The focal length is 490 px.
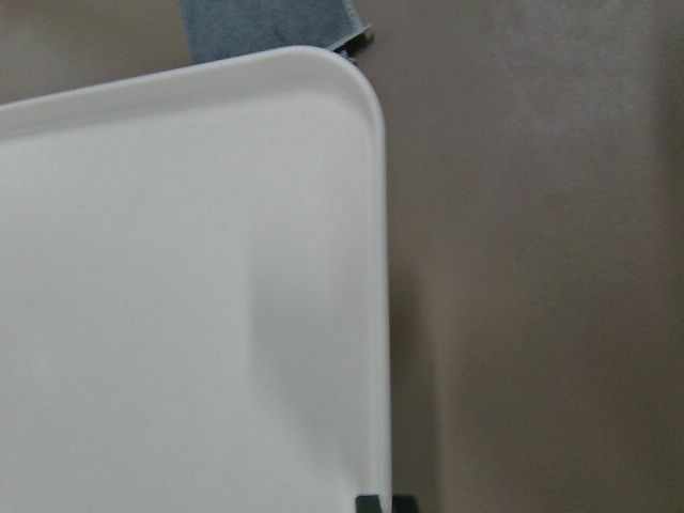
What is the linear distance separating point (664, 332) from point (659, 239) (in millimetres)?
47

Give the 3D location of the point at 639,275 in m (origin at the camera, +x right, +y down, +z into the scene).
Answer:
(0.152, 0.010, 0.253)

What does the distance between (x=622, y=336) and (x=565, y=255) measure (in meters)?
0.049

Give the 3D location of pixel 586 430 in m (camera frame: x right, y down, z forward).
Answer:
(0.128, 0.093, 0.260)

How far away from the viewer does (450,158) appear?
295 millimetres

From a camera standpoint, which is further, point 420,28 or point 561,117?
point 420,28

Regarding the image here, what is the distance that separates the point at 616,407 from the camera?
0.837ft

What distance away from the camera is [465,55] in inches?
11.57

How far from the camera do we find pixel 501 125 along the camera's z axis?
284mm

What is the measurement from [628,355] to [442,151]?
15.0 cm

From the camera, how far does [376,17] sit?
0.316m

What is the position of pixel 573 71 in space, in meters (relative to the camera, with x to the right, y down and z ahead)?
(0.126, -0.101, 0.270)

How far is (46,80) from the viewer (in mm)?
443

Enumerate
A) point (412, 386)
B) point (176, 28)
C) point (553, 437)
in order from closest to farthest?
point (553, 437), point (412, 386), point (176, 28)

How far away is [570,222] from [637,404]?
99mm

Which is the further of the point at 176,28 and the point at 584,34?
the point at 176,28

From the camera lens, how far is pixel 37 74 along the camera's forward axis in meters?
0.448

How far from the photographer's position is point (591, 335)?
0.856ft

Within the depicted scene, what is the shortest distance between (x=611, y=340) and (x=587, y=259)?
4.4 centimetres

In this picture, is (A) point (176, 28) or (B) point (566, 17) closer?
(B) point (566, 17)

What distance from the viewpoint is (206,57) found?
35.6 cm

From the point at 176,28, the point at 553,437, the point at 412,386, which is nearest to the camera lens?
the point at 553,437

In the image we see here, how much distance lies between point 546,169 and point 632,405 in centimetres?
13.1
